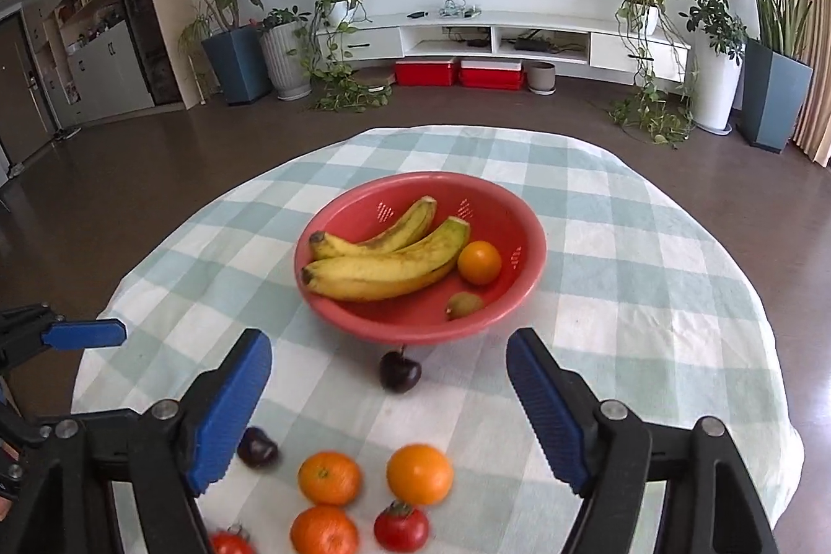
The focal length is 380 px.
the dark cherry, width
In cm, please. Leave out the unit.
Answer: 3.0
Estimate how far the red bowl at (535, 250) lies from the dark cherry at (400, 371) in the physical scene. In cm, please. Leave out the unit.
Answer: 13.0
